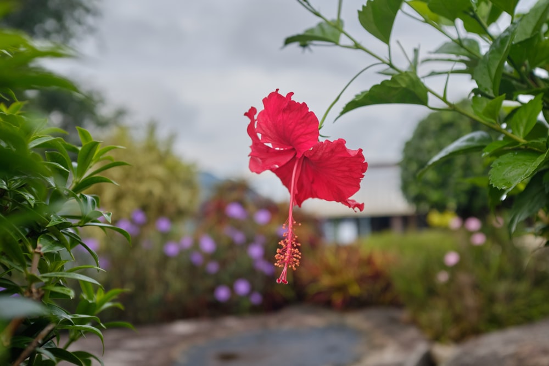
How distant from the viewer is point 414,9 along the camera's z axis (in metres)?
0.63

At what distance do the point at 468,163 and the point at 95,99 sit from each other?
1090 centimetres

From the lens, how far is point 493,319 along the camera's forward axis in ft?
12.0

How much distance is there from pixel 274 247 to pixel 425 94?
459 centimetres

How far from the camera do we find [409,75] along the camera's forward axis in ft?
2.05

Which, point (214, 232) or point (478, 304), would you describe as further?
point (214, 232)

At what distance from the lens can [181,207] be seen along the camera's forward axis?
665 centimetres

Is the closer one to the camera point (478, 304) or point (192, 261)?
point (478, 304)

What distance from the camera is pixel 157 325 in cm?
418

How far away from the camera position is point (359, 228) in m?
15.6

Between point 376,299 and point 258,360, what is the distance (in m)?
1.96

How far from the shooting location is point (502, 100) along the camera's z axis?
59cm

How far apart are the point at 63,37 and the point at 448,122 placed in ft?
39.0

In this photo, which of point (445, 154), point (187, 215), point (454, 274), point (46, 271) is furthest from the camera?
point (187, 215)

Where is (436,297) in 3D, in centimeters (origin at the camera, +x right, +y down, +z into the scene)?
(139, 98, 404)

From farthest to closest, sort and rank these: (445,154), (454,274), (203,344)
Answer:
(454,274) → (203,344) → (445,154)

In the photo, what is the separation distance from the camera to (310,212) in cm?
675

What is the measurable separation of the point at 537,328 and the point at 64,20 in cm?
1395

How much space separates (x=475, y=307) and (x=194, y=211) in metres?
4.33

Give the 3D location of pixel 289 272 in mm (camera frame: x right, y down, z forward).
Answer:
(156, 962, 5016)

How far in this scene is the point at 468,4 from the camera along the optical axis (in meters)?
0.66

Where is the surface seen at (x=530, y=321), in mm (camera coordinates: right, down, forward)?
(1996, 1080, 3664)

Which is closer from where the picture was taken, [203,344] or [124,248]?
[203,344]
